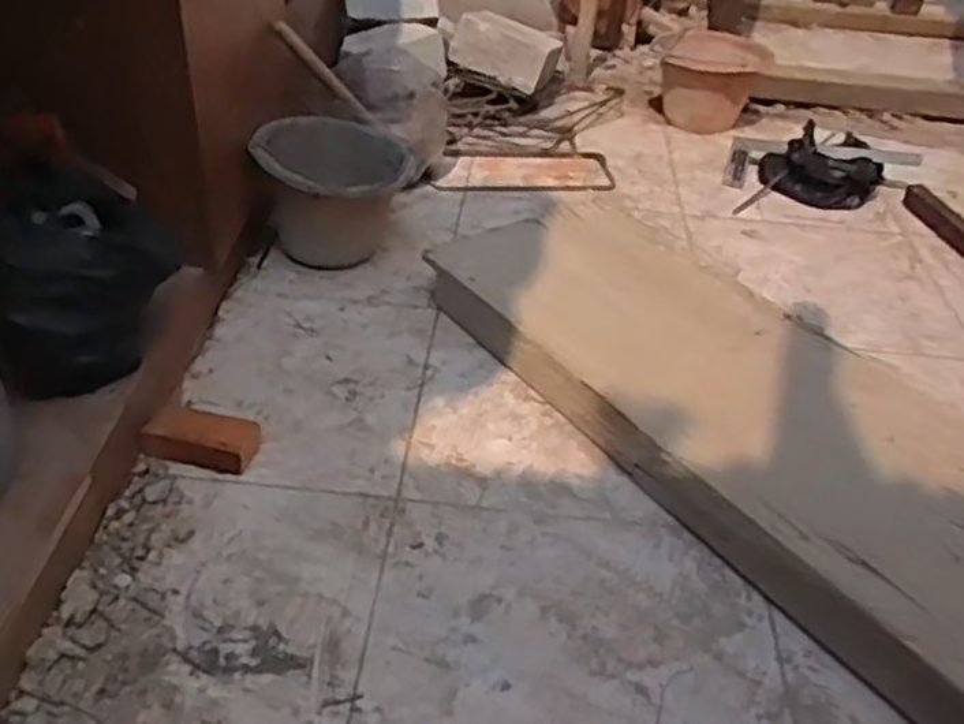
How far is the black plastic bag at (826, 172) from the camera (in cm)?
175.7
